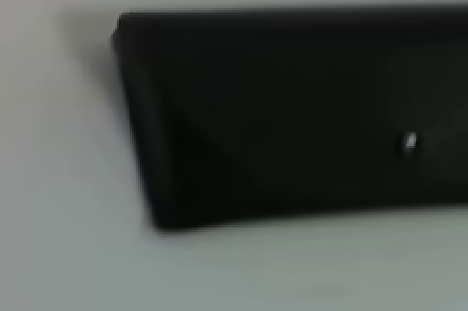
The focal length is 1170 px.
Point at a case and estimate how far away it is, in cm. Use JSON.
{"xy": [376, 108], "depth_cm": 37.1}
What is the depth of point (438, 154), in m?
0.38
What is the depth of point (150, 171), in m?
0.38
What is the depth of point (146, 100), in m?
0.37
